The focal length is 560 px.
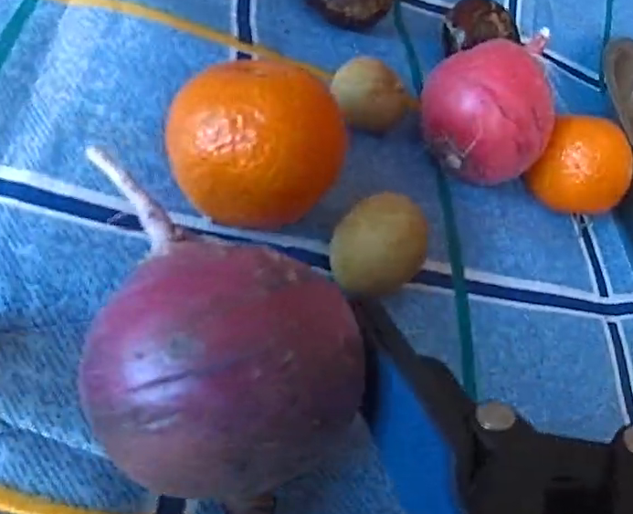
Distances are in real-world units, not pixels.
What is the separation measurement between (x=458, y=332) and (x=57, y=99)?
0.453 ft

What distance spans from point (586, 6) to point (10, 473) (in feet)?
1.199

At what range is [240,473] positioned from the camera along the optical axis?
88 mm

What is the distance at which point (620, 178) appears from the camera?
197mm

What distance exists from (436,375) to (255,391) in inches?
1.29

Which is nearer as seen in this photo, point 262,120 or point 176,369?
point 176,369

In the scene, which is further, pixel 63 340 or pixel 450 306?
pixel 450 306

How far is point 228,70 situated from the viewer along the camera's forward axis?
134 mm

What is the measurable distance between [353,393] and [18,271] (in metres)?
0.081

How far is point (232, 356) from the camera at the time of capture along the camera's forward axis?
8.5 centimetres

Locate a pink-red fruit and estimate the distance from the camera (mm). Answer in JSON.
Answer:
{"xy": [485, 111], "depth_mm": 172}

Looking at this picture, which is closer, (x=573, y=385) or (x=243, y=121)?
(x=243, y=121)

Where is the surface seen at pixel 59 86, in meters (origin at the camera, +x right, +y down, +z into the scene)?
(-0.075, -0.050, 0.147)

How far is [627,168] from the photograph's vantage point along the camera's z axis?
0.197m

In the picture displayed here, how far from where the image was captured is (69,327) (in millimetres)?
118

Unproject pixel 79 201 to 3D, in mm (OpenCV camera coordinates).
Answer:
(-61, -14, 134)

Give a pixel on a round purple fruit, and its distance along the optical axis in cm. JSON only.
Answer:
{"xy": [220, 390], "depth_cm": 8.4}

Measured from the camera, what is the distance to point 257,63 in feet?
0.458

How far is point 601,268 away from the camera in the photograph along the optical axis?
214 millimetres
